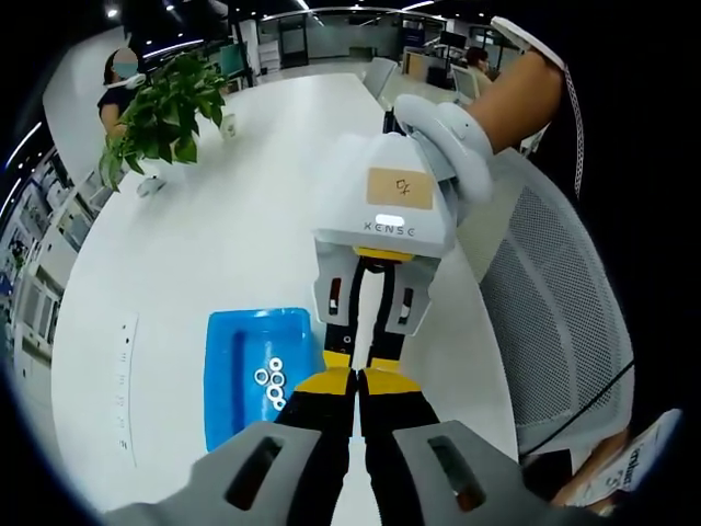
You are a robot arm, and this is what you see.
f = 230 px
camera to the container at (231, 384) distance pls 8.7 inches
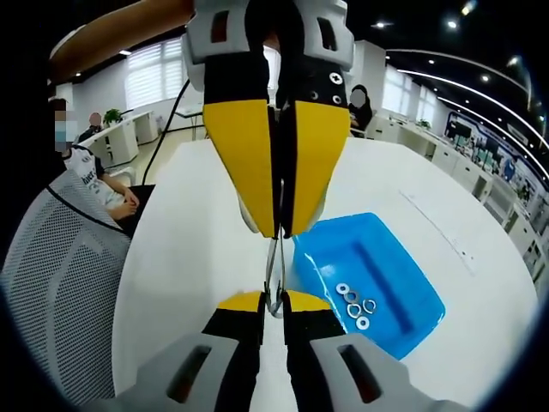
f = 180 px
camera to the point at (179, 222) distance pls 10.2 inches
